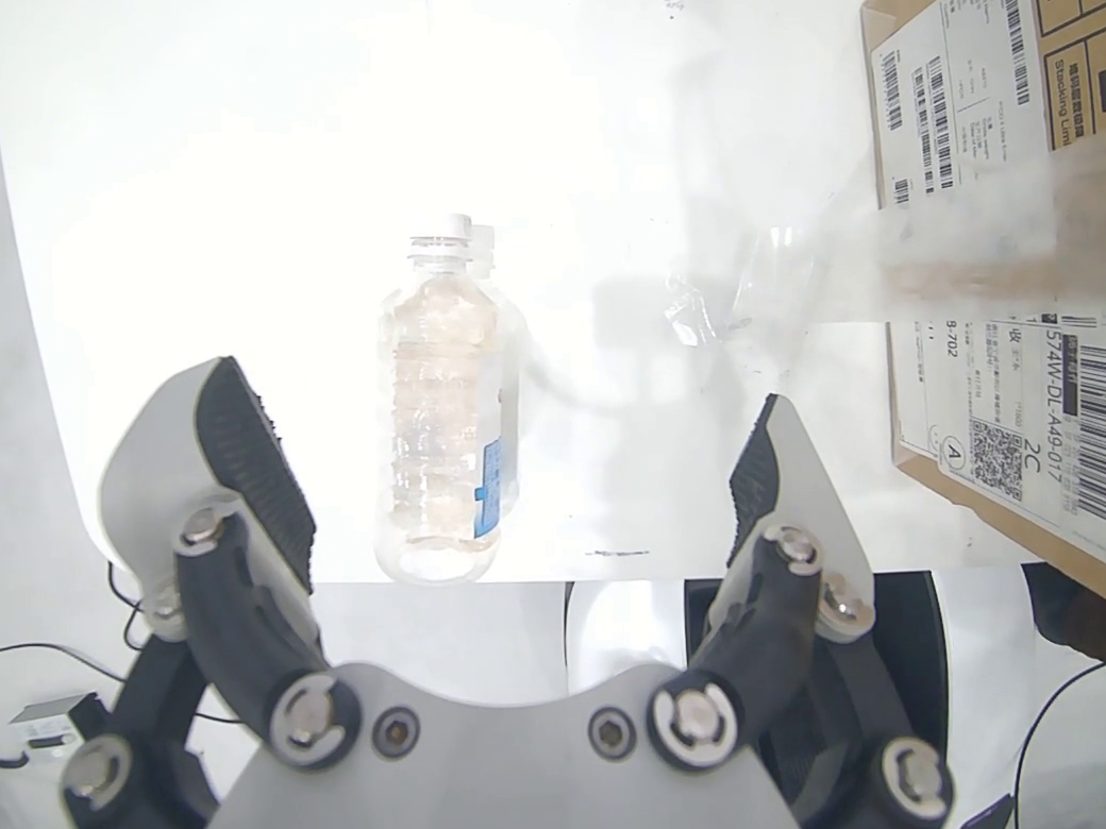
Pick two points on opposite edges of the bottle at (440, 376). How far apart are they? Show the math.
True size ≈ 17.3 cm
Edges: (437, 583), (444, 218)
Apparent size = √((444 − 437)² + (583 − 218)²) = 365 px
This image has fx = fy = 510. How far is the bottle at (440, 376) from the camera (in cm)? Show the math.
Distance = focal length × true size ÷ apparent size = 510 × 17.3 ÷ 365 = 24.2 cm
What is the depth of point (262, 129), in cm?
27.7
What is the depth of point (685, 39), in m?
0.25
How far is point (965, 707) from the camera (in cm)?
57.3
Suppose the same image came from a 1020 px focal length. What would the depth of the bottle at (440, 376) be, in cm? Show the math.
Distance = focal length × true size ÷ apparent size = 1020 × 17.3 ÷ 365 = 48.3 cm
